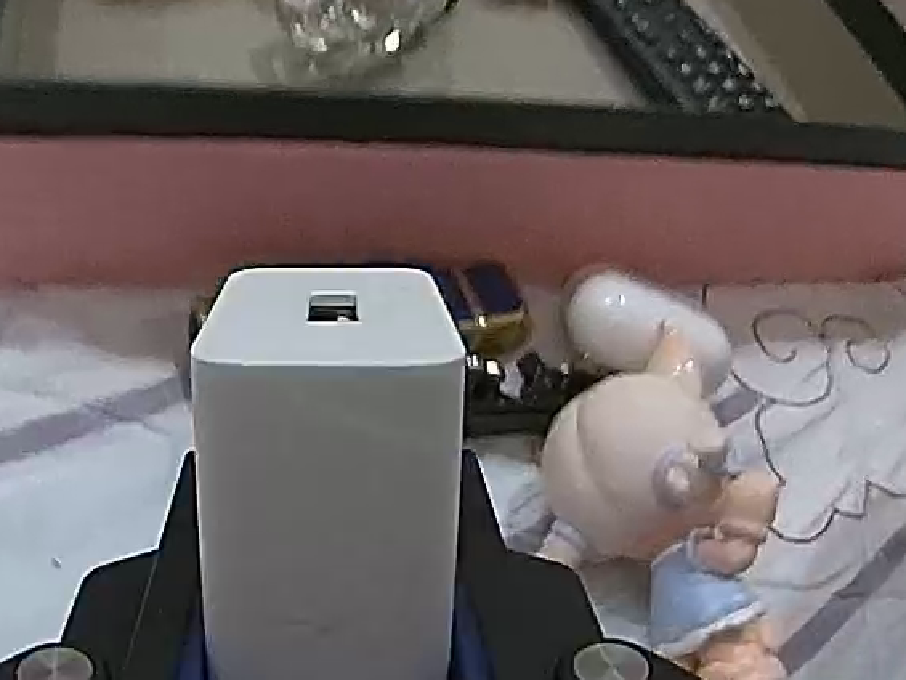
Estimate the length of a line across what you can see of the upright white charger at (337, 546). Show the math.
True size ≈ 2.2 cm
Opposite edges: (201, 546), (456, 546)
Apparent size = 456 - 201 = 255 px
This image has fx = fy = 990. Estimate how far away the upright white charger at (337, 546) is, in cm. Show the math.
Depth = focal length × true size / apparent size = 990 × 2.2 / 255 = 8.5 cm
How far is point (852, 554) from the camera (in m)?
0.211
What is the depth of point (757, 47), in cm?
35.6
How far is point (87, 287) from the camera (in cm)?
23.0
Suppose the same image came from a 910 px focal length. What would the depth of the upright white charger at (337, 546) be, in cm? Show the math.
Depth = focal length × true size / apparent size = 910 × 2.2 / 255 = 7.9 cm
